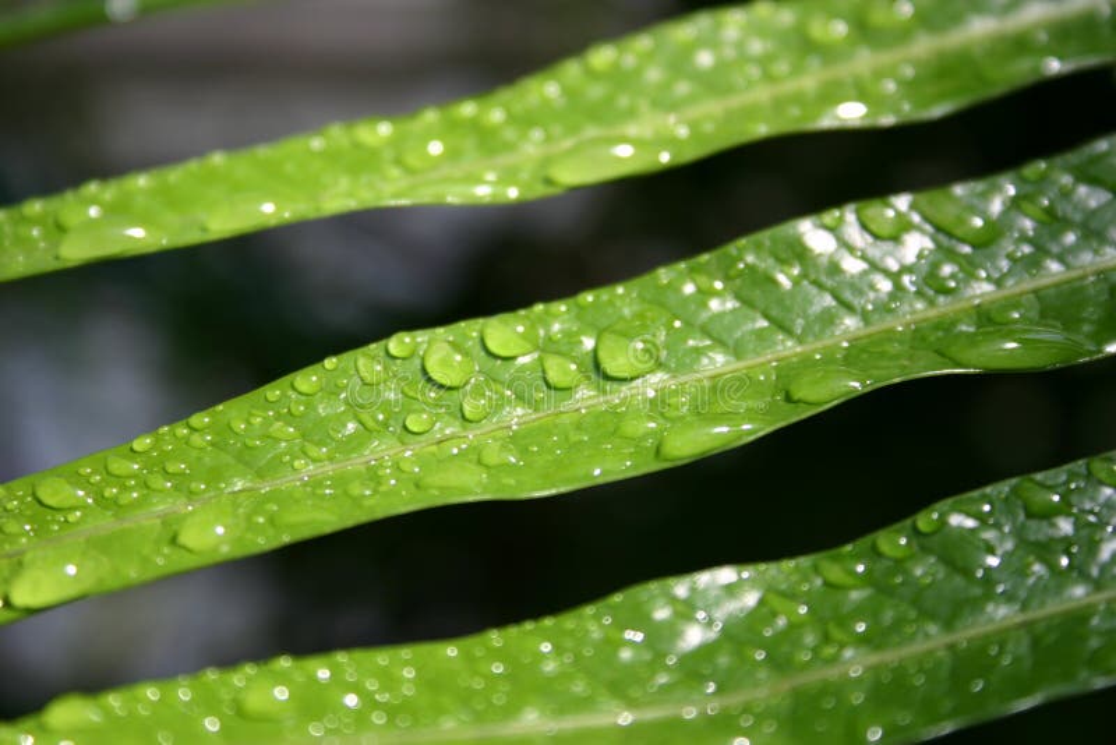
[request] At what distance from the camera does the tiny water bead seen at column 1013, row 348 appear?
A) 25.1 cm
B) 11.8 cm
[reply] B
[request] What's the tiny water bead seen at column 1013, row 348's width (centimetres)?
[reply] 0.3 cm.
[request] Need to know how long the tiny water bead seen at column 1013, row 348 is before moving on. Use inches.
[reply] 0.5 in.
